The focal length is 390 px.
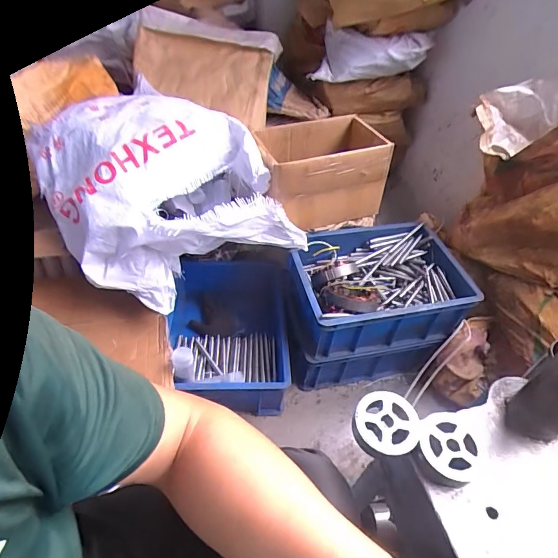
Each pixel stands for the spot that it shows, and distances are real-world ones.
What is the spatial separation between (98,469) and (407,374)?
3.161ft

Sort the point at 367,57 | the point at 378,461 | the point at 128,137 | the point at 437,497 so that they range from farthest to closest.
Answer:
1. the point at 367,57
2. the point at 128,137
3. the point at 378,461
4. the point at 437,497

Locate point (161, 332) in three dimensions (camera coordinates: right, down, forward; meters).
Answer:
(-0.291, 0.134, 0.981)

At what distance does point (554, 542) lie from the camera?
0.465 m

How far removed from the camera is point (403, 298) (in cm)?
100.0

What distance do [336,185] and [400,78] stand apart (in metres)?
0.721

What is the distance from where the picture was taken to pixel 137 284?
35.09 inches

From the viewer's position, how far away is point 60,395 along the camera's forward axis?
254mm

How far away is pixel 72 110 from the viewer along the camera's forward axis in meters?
1.059

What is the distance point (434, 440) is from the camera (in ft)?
1.588

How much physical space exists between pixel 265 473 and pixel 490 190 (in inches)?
43.00

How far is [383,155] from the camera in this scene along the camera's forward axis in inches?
37.78

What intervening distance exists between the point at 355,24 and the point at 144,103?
77.6cm

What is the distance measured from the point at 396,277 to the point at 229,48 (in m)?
1.005

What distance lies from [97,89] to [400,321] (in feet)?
4.171

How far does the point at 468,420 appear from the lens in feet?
1.670

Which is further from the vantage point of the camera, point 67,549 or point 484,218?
point 484,218

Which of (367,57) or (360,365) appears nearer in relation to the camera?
(360,365)

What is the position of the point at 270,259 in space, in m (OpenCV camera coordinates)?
(-0.024, -0.058, 1.153)

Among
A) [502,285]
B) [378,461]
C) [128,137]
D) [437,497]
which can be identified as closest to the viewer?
[437,497]

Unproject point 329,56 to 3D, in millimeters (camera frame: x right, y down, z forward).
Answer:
(182, -799, 1417)

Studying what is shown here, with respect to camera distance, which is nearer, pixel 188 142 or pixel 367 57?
pixel 188 142

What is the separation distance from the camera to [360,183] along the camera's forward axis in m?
1.002
